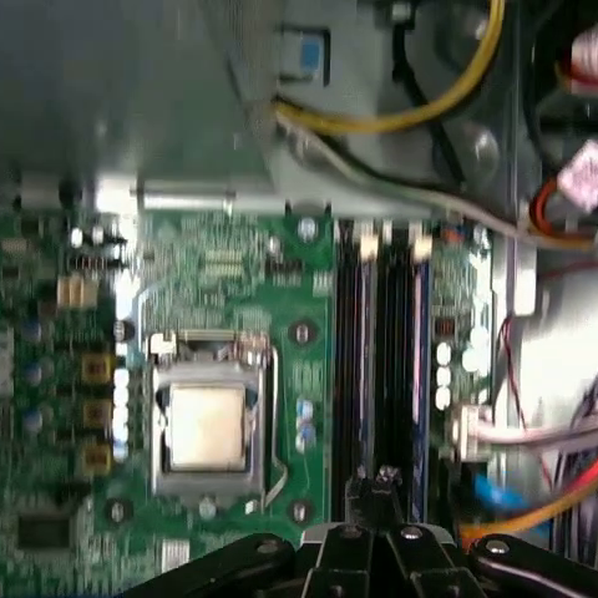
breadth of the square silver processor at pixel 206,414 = 3.0 cm
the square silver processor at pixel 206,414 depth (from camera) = 19.9 cm
